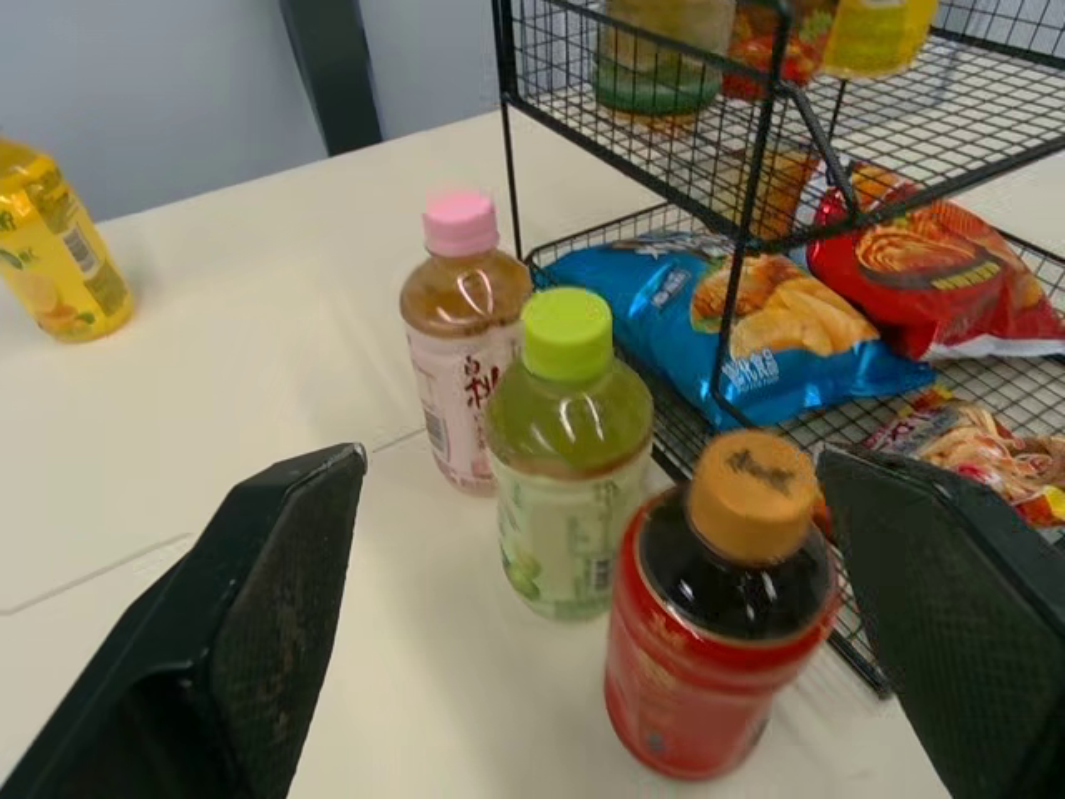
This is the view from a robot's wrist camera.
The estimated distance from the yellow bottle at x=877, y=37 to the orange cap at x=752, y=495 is 28.7 cm.
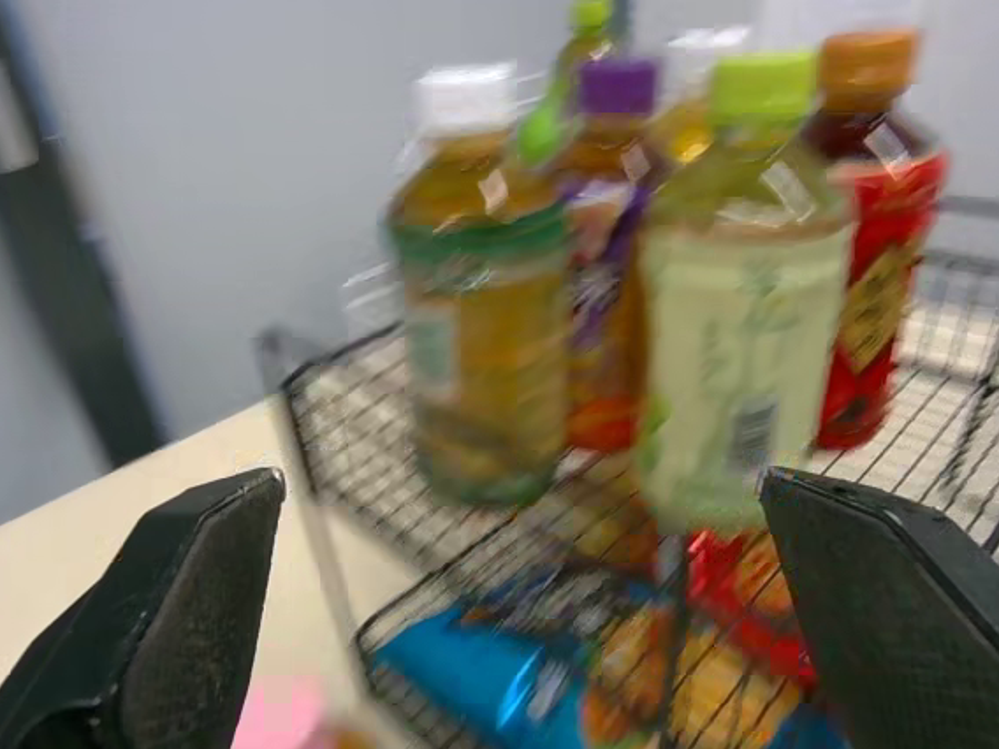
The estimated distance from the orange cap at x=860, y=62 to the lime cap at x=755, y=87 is 6.7 cm.
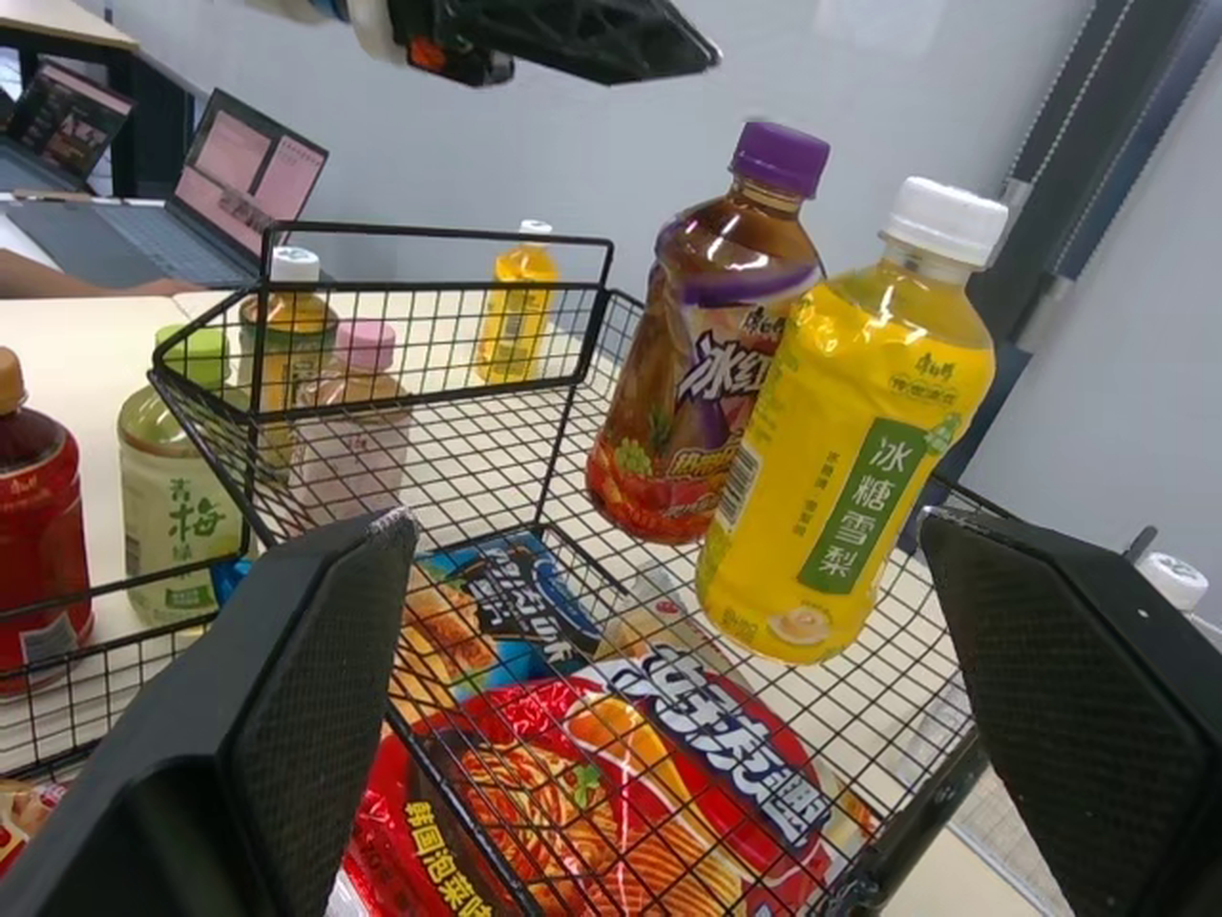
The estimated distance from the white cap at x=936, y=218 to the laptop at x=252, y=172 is 117.2 cm.
